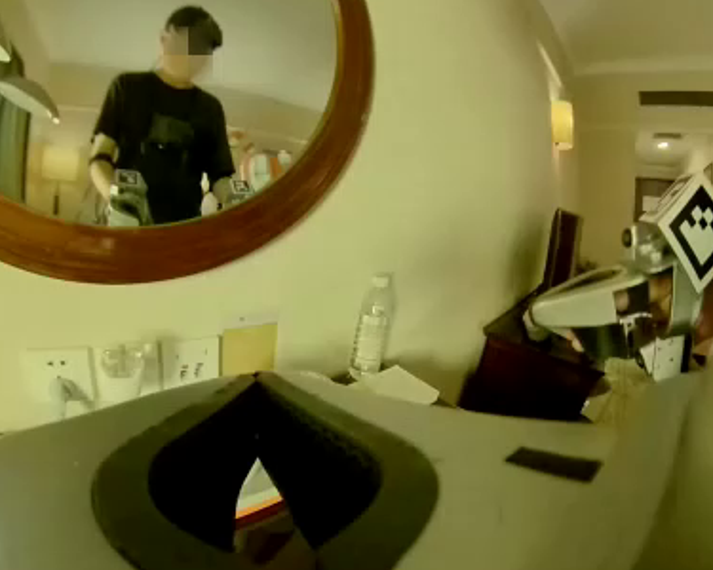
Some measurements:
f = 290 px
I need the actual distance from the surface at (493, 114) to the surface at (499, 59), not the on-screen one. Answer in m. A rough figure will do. Approximately 0.28 m.
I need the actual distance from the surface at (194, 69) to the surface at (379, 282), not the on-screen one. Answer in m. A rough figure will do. Approximately 0.48 m.
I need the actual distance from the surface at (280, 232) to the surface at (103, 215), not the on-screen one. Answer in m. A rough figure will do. Approximately 0.25 m.
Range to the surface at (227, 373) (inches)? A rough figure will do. Roughly 17 in.
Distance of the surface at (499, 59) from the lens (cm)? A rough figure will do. Its depth is about 95 cm.
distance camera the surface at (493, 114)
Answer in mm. Around 945 mm.
